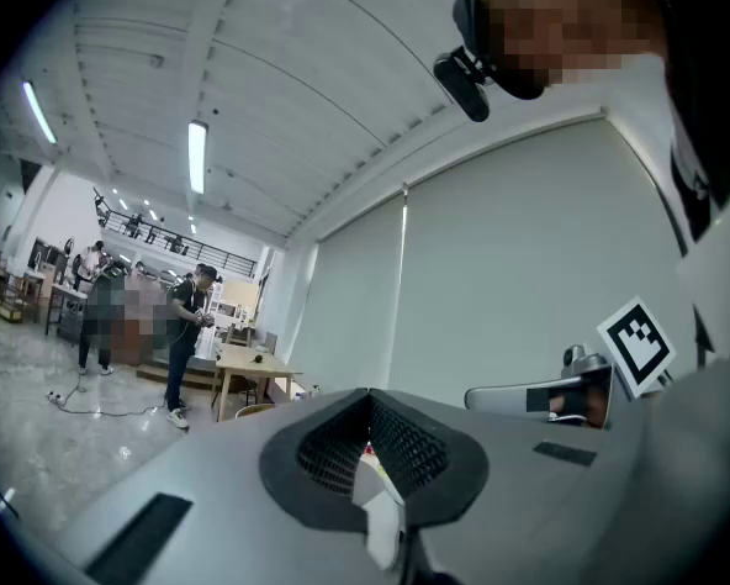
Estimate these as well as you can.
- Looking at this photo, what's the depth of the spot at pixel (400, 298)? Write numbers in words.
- one hundred thirty-five centimetres
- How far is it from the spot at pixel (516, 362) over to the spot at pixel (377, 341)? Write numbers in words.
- ninety-two centimetres
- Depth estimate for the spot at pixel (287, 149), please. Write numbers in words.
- one hundred sixty centimetres
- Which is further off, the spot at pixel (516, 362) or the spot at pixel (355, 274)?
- the spot at pixel (355, 274)
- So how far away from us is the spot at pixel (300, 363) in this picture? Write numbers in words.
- two hundred twenty-two centimetres
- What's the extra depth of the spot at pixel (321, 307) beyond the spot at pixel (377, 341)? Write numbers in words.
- seventy-nine centimetres
